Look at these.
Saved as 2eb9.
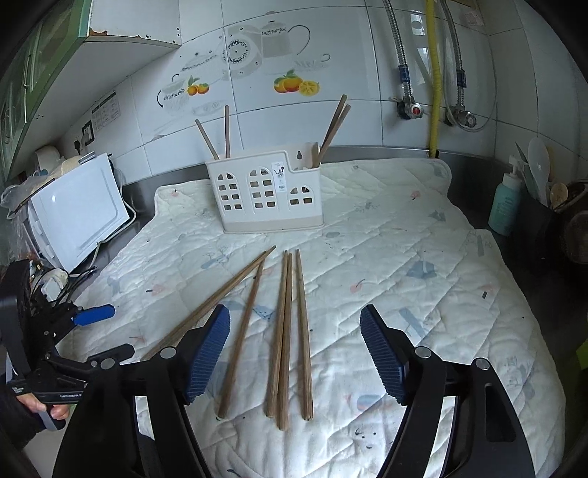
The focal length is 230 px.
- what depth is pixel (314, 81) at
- Its depth is about 39.1 cm.
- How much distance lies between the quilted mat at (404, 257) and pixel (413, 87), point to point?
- 38.8 cm
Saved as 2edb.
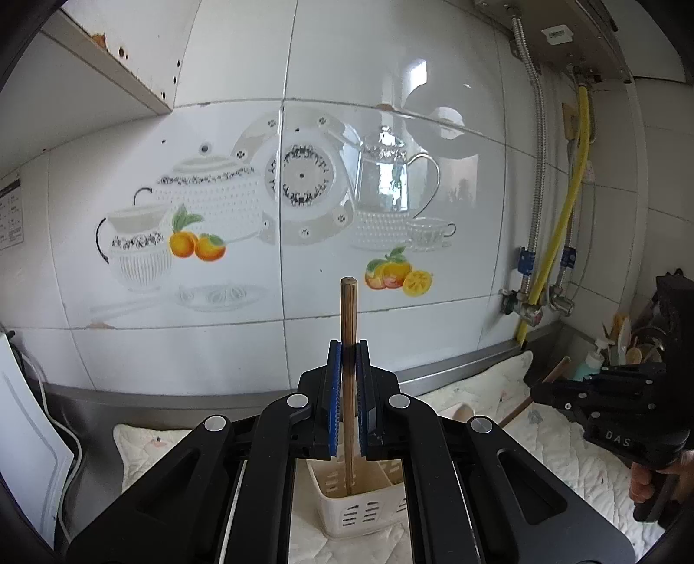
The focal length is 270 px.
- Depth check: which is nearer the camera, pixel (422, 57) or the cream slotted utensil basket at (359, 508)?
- That would be the cream slotted utensil basket at (359, 508).
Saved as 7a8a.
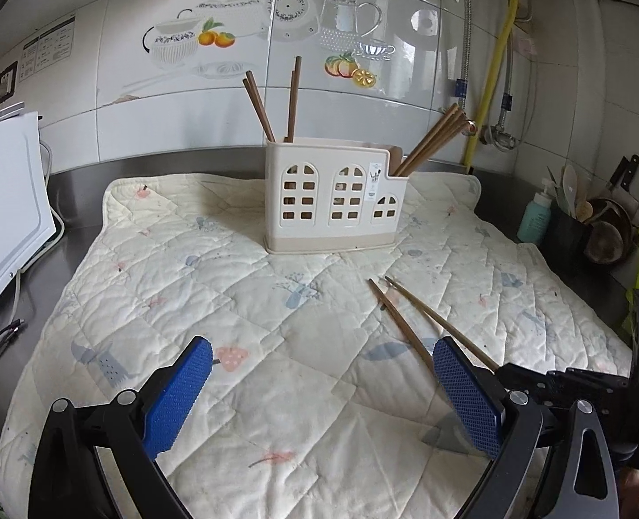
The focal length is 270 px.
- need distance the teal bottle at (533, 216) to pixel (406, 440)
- Around 57.0 cm.
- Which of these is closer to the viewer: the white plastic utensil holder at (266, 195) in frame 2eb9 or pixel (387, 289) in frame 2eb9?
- The nearer one is pixel (387, 289) in frame 2eb9.
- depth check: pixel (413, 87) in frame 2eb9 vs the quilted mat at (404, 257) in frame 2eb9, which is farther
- My answer is pixel (413, 87) in frame 2eb9.
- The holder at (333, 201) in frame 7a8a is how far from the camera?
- Estimated at 33.6 cm.
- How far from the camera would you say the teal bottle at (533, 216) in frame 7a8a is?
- The depth is 47.2 cm.
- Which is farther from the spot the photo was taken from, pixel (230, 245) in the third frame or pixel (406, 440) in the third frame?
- Pixel (230, 245) in the third frame is farther.
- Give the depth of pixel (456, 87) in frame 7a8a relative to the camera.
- Looks like 43.6 cm.
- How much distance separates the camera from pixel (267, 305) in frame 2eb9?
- Roughly 26.2 cm from the viewpoint.
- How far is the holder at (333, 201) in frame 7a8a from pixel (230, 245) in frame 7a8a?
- Estimated: 15.1 cm.
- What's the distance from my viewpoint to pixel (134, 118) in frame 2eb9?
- The camera is 47.3 cm from pixel (134, 118) in frame 2eb9.
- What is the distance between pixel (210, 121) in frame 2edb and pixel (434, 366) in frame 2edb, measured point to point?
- Somewhere around 45.7 cm.
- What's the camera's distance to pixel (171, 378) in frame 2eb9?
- It's about 6.0 cm away.
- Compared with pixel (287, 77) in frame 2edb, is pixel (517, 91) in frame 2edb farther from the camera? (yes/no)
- yes
